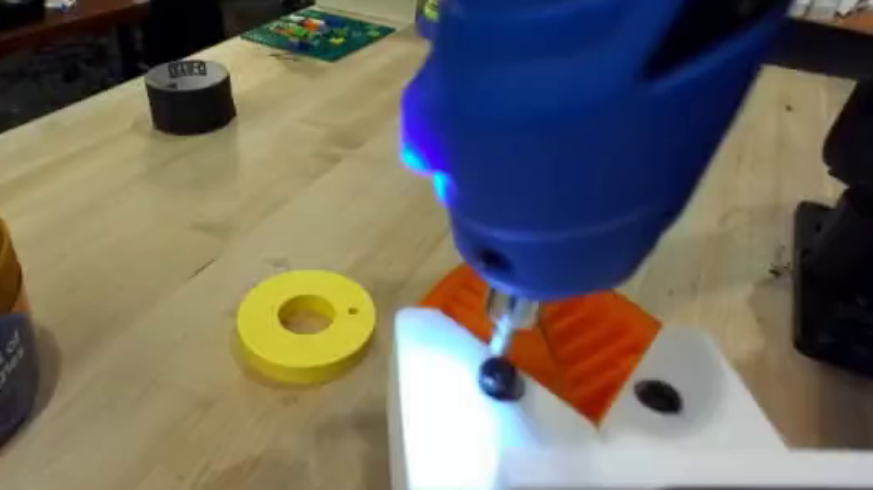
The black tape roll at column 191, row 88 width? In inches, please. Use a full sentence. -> Width-wise, the black tape roll at column 191, row 88 comes in at 3.2 in.
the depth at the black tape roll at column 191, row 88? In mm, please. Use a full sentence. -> The camera is separated from the black tape roll at column 191, row 88 by 607 mm.
